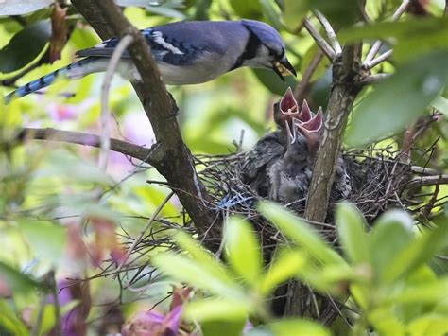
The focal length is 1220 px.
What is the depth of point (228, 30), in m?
1.25
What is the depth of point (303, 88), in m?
1.20
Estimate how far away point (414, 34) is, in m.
0.63
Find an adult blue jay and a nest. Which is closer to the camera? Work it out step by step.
Adult blue jay: pixel (183, 54), depth ≈ 120.0 cm
Nest: pixel (238, 199), depth ≈ 107.1 cm
Compare the depths: 107.1 < 120.0
Answer: nest
